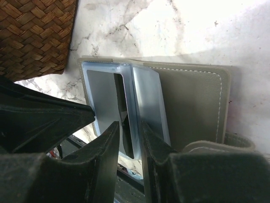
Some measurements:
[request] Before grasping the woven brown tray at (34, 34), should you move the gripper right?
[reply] no
